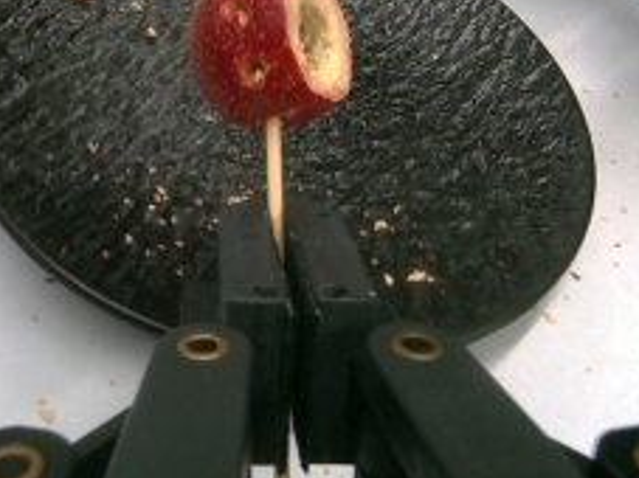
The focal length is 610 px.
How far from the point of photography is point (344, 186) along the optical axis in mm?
198

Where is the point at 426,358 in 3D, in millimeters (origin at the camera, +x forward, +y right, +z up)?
(72, 12, -13)

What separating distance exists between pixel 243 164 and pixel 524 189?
0.089m

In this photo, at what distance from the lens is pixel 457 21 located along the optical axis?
0.822 feet

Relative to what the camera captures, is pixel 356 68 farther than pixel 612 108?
No

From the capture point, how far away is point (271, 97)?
93 millimetres

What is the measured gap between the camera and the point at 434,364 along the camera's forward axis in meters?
0.071

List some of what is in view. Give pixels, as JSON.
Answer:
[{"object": "thin wooden skewer", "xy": [277, 172]}]

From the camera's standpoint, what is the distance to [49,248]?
0.144 m

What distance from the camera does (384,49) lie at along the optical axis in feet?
0.793

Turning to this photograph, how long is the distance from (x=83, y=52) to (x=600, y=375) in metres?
0.192

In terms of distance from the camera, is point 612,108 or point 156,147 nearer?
point 156,147

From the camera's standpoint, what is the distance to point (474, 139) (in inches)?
8.69

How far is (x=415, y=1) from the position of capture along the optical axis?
0.254m

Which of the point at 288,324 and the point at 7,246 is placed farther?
the point at 7,246

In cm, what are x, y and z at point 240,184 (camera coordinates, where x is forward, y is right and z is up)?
(18.9, -2.5, 1.7)

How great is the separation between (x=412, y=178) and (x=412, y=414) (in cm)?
14.9

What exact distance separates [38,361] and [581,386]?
15.2 centimetres
